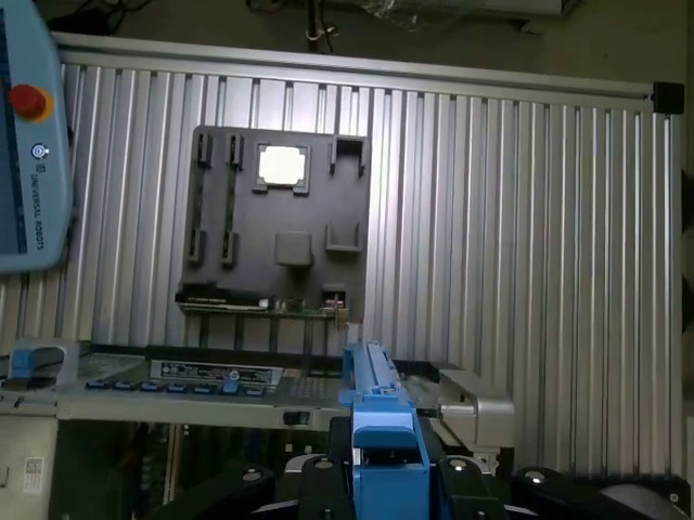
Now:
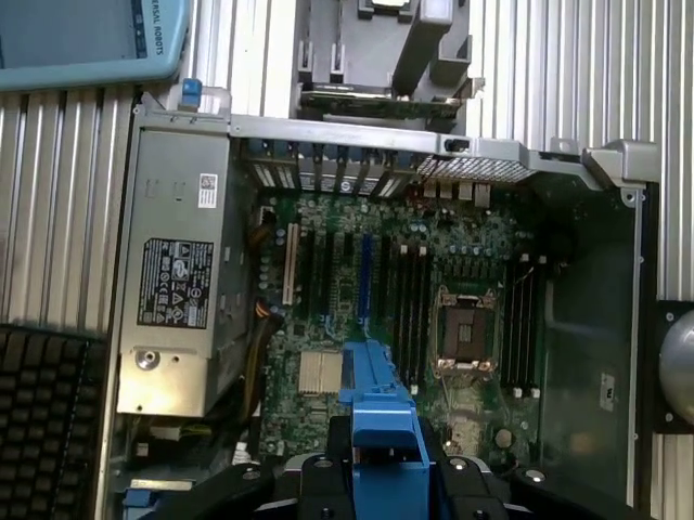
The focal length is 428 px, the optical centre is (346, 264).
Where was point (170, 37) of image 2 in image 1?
[51, 232]
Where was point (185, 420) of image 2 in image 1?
out of view
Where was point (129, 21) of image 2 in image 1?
[11, 212]
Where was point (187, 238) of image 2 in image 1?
out of view
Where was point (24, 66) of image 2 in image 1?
out of view
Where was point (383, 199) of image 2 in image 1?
hidden
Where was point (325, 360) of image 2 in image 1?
out of view
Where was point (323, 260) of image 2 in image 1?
[210, 455]
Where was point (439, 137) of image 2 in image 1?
[277, 410]
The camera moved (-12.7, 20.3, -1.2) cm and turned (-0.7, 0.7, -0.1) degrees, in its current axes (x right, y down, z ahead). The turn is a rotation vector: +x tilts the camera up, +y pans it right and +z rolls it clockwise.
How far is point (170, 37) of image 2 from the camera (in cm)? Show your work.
In image 1: (51, 232)
Lens distortion: small
Corrected for the turn = (51, 232) rotated by (0.7, -0.7, 0.1) degrees = (43, 226)
Shift in y = 226 - 37 = 189 px
Pixels from centre = 226 - 264 = -38 px
Depth = (focal length * move down - pixels from centre * move ahead) / shift = (428 * 20.3 - (-38) * (-1.2)) / 189 = (8688.4 - 45.6) / 189 = 8642.8 / 189 = 45.7 cm
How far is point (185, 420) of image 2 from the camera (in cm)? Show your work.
In image 1: out of view, so can't triangulate
Depth by eye ~ 37.9 cm
